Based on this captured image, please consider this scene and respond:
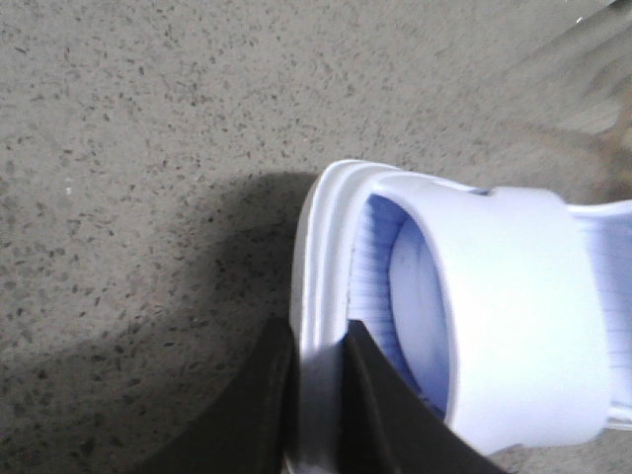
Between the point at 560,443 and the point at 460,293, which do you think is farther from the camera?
the point at 560,443

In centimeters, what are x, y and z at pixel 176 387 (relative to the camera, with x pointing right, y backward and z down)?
(-4.1, -14.2, 4.9)

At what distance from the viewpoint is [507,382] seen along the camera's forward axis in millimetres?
143

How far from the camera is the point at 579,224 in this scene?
215 mm

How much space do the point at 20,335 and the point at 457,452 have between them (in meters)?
0.109

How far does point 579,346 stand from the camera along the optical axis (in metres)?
0.160

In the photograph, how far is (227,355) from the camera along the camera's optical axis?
155 mm

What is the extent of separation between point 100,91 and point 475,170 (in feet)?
0.707

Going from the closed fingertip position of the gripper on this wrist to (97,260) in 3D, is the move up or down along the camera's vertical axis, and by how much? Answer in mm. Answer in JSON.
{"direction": "up", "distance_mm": 21}

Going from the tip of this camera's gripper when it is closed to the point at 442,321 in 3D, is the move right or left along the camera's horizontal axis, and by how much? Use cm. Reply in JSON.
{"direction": "right", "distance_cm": 3.9}

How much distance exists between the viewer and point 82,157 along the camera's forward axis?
0.489 ft

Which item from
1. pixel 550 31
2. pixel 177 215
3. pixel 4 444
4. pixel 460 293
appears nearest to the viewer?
pixel 4 444

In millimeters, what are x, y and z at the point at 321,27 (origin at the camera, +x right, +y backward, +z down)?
(2, -249, -97)

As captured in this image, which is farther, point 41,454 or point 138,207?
point 138,207

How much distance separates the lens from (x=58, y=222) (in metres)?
0.138

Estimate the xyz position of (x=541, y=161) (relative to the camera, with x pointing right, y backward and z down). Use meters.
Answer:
(0.165, -0.360, -0.041)

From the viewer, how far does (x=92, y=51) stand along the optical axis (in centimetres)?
16.4

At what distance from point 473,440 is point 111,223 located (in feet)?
0.400

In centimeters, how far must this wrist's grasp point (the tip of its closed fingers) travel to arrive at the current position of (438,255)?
5.0

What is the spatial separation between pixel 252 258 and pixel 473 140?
0.627 ft

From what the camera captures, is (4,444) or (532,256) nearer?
(4,444)

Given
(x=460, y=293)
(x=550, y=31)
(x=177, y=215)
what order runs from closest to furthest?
(x=460, y=293) < (x=177, y=215) < (x=550, y=31)

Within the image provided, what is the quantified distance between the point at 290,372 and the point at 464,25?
0.335 m

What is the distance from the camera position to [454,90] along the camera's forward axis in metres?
0.315

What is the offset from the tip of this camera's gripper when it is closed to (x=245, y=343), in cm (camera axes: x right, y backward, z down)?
(-2.3, -4.4, 0.8)

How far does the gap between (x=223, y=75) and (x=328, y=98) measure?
56mm

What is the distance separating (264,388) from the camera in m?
0.082
